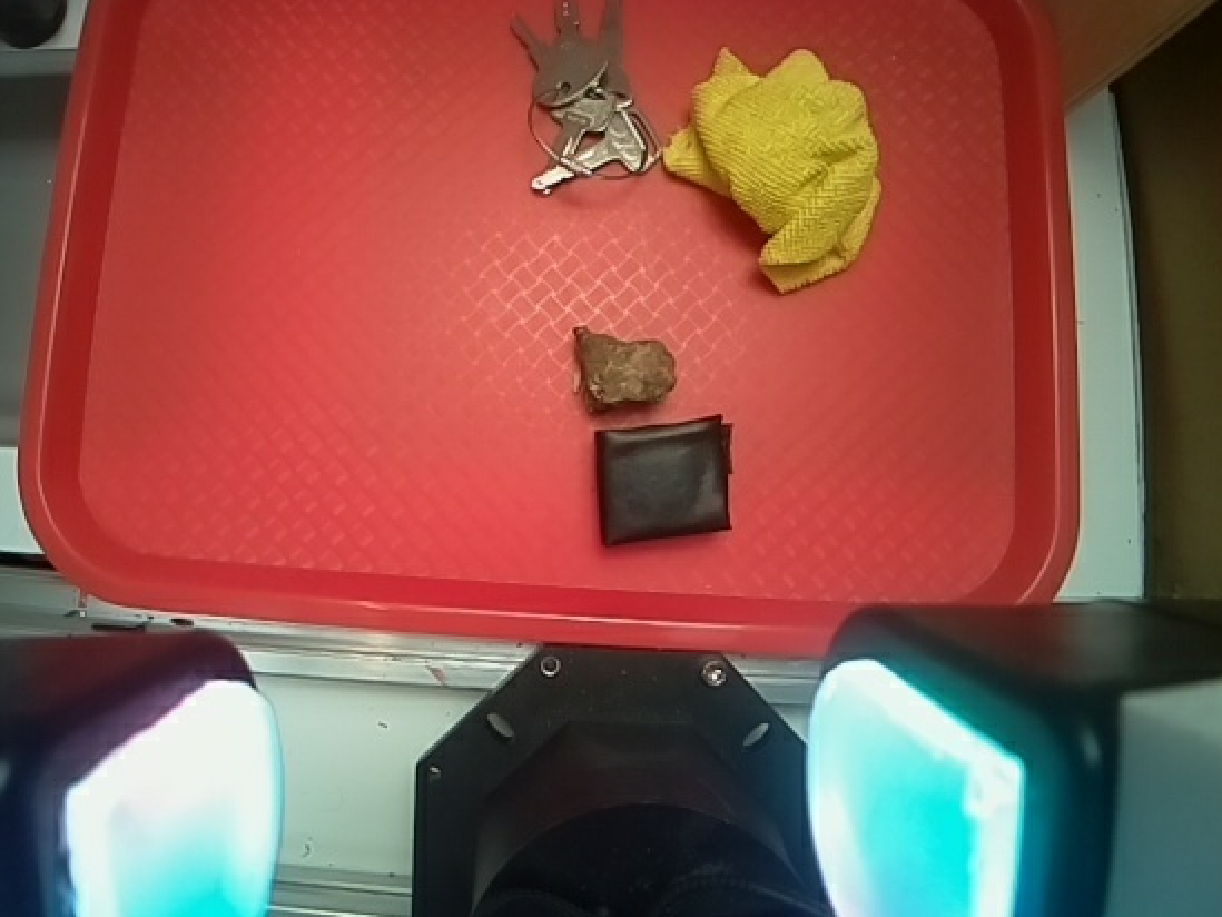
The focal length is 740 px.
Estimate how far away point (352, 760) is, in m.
0.290
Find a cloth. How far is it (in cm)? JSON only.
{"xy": [786, 161], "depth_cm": 27.6}
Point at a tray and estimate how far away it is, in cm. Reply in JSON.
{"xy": [286, 537], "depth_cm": 29.2}
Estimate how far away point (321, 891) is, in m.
0.284
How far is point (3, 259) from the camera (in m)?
0.324
